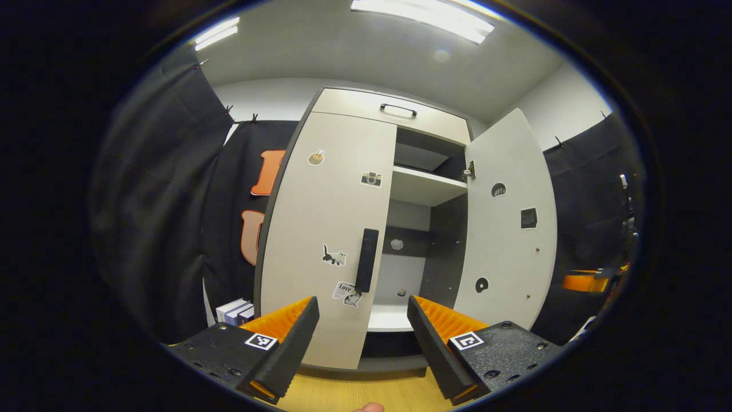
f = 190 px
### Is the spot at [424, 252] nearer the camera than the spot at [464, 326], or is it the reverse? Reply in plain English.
Checking the spot at [424, 252] against the spot at [464, 326], the one with less depth is the spot at [464, 326].

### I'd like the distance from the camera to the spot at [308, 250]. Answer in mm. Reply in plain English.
The spot at [308, 250] sits 371 mm from the camera.

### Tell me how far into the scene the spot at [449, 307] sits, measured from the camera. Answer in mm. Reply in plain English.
In this image, the depth of the spot at [449, 307] is roughly 418 mm.

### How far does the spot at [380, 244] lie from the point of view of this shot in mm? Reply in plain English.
The camera sees the spot at [380, 244] at a depth of 383 mm.

